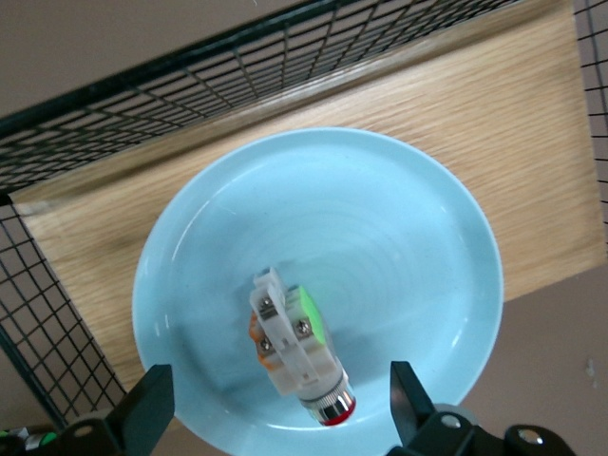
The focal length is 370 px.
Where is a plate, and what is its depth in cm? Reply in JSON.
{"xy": [379, 238], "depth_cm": 19.7}
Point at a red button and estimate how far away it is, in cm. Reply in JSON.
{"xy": [294, 347], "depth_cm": 16.4}
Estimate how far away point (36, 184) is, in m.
0.175
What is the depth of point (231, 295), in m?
0.196
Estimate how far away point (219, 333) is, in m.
0.201
